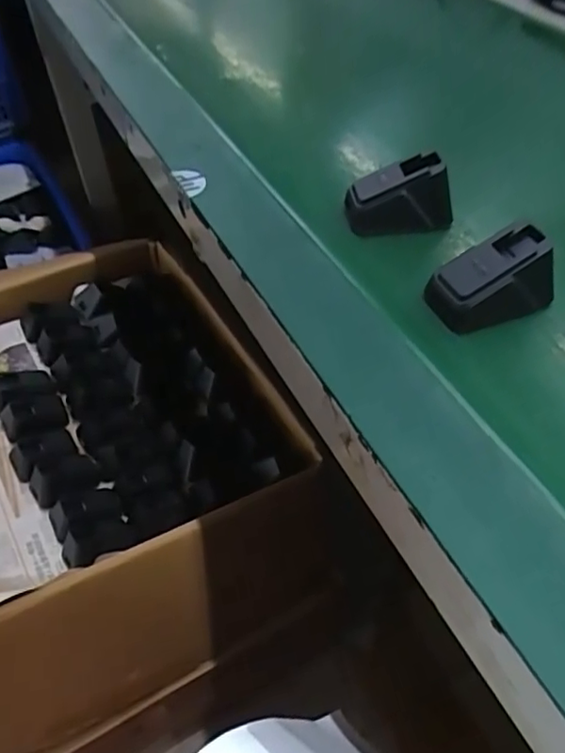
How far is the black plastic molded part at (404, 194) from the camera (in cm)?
38.5
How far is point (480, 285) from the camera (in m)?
0.32
